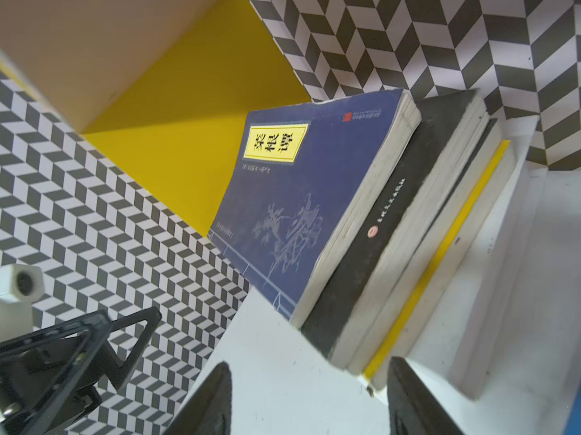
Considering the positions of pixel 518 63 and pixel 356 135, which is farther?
pixel 518 63

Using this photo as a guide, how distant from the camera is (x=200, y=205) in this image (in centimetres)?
28.7

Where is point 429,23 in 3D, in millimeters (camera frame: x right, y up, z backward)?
(132, 173, -268)

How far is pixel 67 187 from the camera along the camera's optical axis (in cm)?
46.3

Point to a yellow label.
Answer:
(275,143)

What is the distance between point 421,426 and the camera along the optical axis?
63 millimetres

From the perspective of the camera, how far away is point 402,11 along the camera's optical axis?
271 mm

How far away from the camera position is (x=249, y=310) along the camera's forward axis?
1.910 ft

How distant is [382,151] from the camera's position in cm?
17.0

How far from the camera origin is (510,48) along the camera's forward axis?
9.89 inches

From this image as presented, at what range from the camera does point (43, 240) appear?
0.449 m

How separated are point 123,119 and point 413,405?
11.09 inches

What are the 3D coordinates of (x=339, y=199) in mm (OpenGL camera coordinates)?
(31, 10, -175)

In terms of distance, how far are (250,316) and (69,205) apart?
0.390 metres

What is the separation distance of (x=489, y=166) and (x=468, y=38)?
13.5cm

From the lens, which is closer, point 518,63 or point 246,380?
point 518,63

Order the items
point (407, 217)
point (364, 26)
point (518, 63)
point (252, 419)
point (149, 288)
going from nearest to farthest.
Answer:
point (407, 217), point (518, 63), point (364, 26), point (252, 419), point (149, 288)
